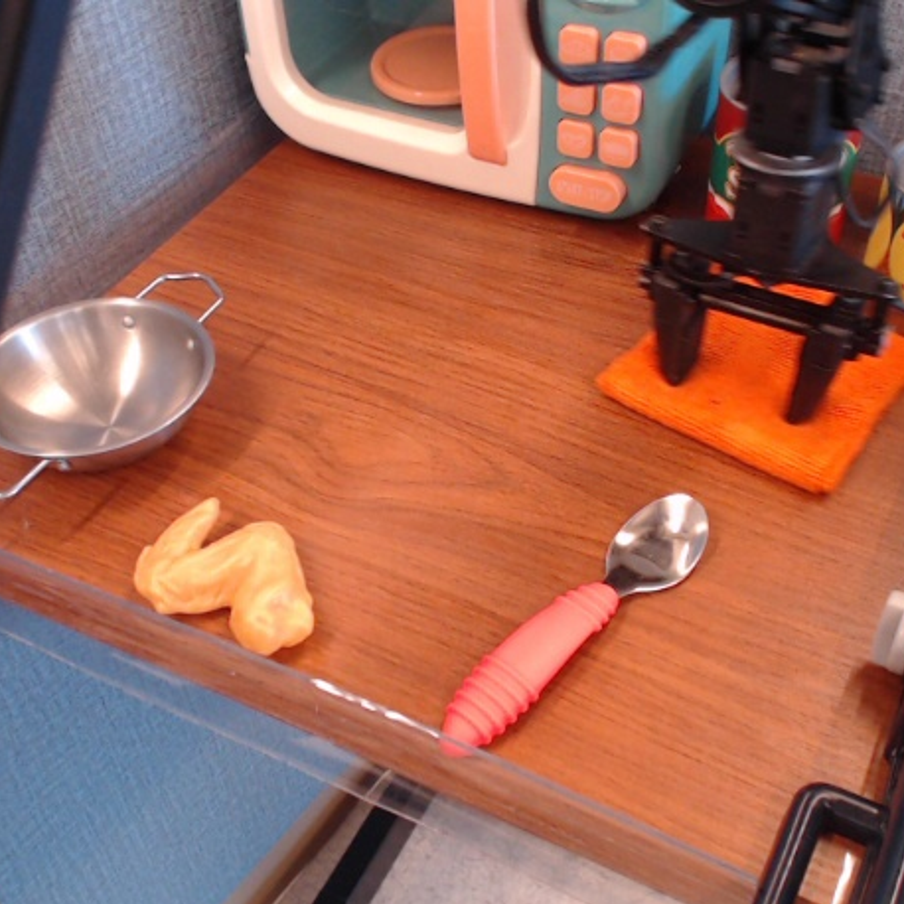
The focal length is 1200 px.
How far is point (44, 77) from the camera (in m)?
0.17
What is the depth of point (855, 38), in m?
0.40
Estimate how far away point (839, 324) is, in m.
0.46
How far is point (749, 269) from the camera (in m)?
0.46
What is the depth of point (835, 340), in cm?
45.8
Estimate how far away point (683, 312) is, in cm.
48.7
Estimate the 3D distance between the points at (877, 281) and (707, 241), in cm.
6.7
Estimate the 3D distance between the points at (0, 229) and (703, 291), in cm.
35.4
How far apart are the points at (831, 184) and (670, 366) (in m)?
0.10
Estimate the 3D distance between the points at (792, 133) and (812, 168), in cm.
1.4
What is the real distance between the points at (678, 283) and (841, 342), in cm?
6.9
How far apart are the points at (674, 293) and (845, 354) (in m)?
0.07
